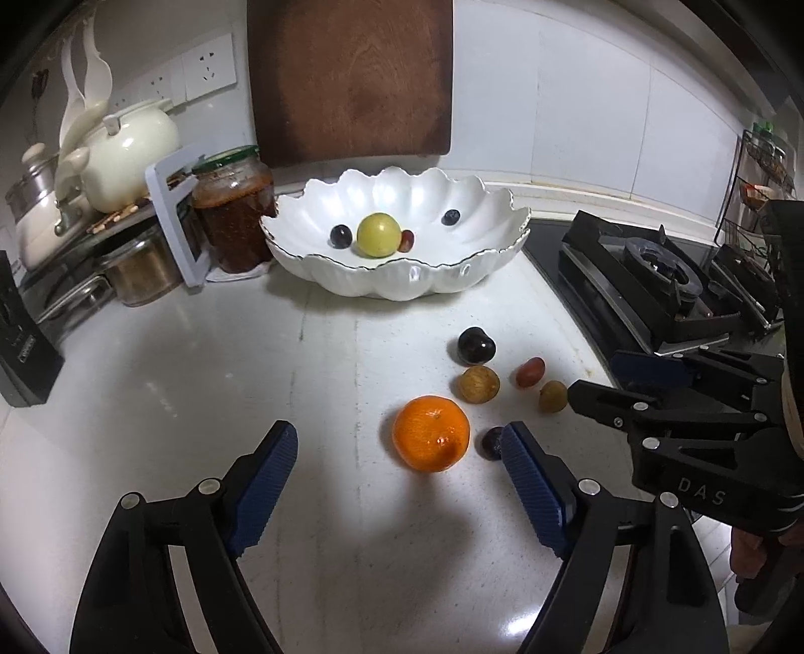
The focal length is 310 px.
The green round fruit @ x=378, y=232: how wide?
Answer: 0.047 m, roughly.
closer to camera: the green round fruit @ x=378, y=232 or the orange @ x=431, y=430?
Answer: The orange.
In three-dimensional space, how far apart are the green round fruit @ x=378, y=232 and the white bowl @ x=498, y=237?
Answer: My estimate is 0.134 m.
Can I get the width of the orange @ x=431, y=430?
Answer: About 0.043 m, judging by the image.
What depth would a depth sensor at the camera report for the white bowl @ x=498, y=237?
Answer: Its depth is about 0.320 m.
